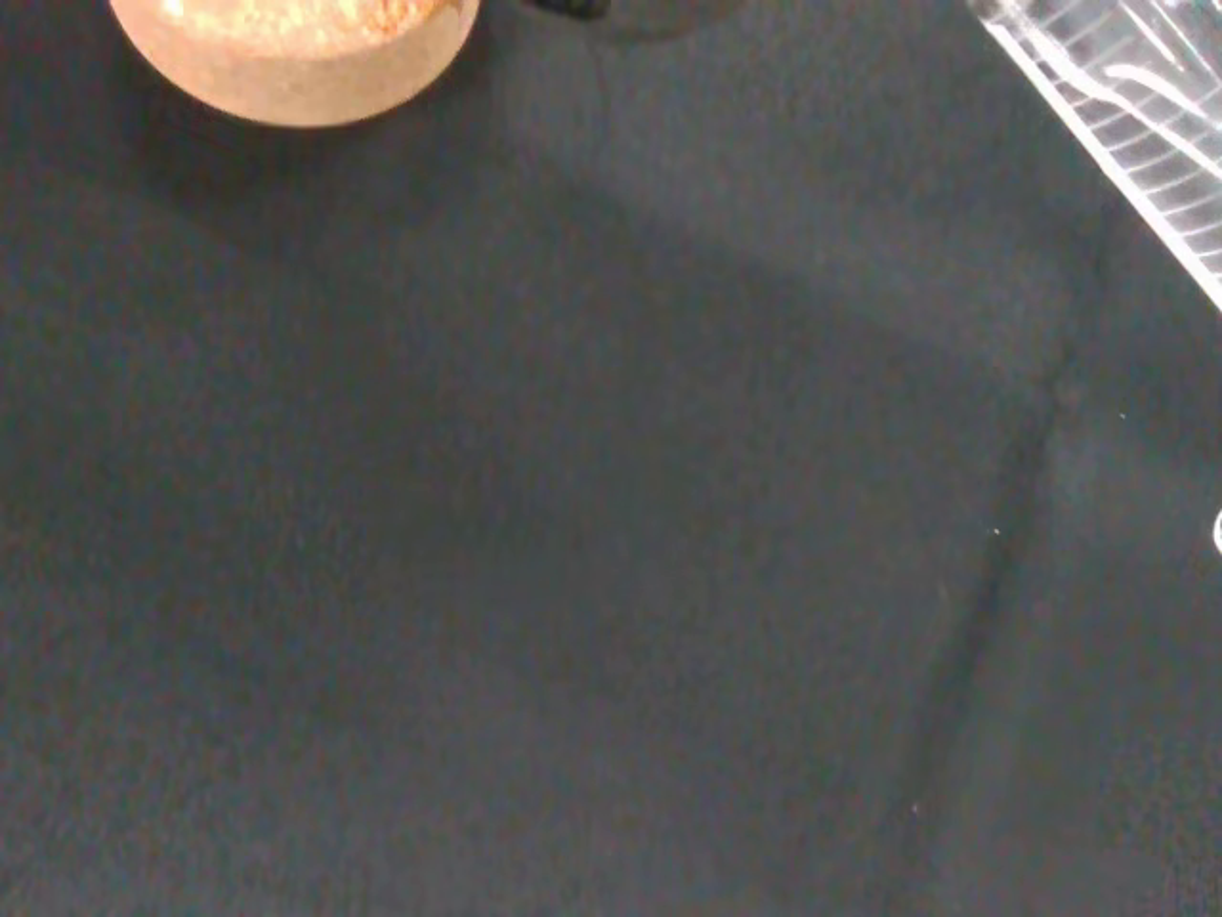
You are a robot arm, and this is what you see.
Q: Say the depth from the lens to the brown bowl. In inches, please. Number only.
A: 8.6
